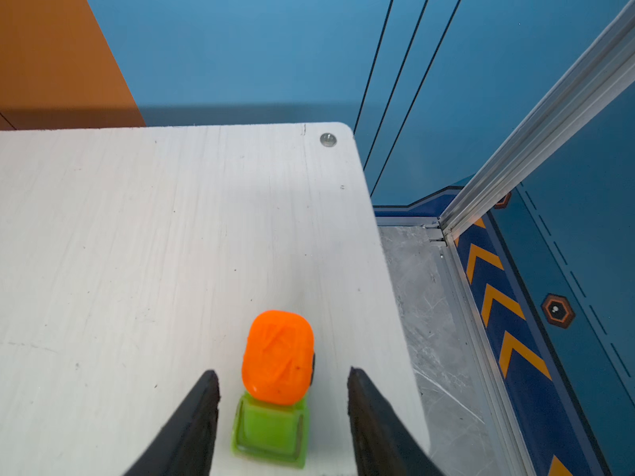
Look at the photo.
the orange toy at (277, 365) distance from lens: 9.3cm
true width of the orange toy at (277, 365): 2.4cm
